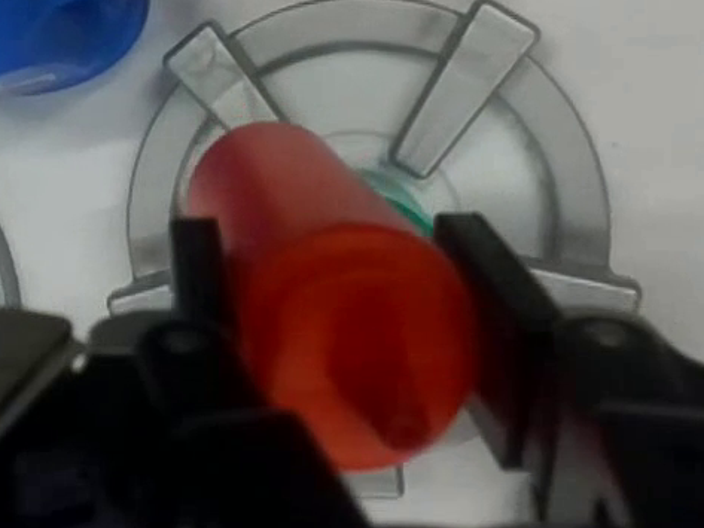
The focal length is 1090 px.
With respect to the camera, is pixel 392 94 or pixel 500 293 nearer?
pixel 500 293

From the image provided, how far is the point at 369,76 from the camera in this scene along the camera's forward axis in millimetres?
304

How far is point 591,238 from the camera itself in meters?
0.310

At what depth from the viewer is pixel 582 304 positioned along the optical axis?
0.963 feet

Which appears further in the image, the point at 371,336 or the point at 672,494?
the point at 371,336

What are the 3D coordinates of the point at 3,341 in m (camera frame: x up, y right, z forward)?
(-0.009, -0.038, 0.117)

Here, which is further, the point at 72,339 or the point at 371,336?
the point at 371,336

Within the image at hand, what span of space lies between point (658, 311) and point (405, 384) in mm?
186

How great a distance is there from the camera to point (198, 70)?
28.9 cm

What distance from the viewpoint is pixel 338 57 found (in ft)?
0.994

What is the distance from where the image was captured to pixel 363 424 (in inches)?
5.80

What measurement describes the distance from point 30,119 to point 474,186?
13.0cm

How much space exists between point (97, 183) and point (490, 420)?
191 mm

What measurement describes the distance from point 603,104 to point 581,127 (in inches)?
0.50

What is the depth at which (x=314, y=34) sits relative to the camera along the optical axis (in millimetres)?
300

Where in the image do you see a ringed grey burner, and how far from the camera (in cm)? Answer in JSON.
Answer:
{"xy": [465, 91], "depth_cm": 28.9}

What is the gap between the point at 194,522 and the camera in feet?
0.315

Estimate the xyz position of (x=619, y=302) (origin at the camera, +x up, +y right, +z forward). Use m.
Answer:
(-0.009, 0.065, 0.293)
